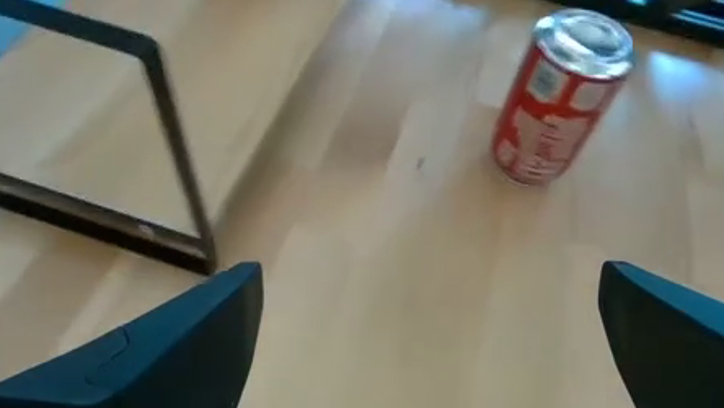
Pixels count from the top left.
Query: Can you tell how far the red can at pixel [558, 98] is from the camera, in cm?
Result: 32cm.
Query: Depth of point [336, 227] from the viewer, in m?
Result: 0.37m.
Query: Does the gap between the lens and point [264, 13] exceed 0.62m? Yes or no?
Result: No.
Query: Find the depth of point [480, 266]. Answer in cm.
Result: 36cm.
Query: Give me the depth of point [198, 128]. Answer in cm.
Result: 35cm.
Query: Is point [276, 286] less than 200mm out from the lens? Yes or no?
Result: No.
